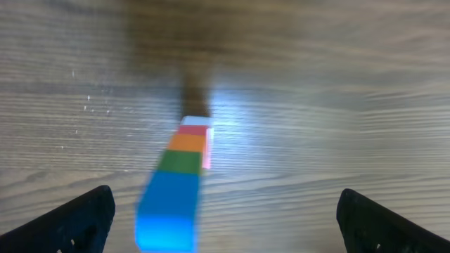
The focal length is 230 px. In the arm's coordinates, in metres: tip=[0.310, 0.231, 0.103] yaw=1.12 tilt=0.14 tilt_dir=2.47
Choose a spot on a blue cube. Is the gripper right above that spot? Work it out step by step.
Blue cube: pixel (167, 206)
Where the gripper would land: (222, 114)
Gap right in the image ≈ -0.025 m
Gap up in the image ≈ -0.005 m
Image right, in the arm's axes = (cos(yaw), sin(yaw)) = (cos(1.12), sin(1.12)) = (0.436, 0.900)
Image up, in the arm's axes = (-sin(yaw), cos(yaw)) = (-0.900, 0.436)
Move = gap right * image right + gap up * image up = -0.025 * (0.436, 0.900) + (-0.005) * (-0.900, 0.436) = (-0.006, -0.025) m
New position = tip + move = (0.310, 0.231) + (-0.006, -0.025) = (0.304, 0.206) m
Length of the move = sqrt((-0.006)^2 + (-0.025)^2) = 0.026 m
Lined up (within 0.02 m)? 0.026 >= 0.02, so no
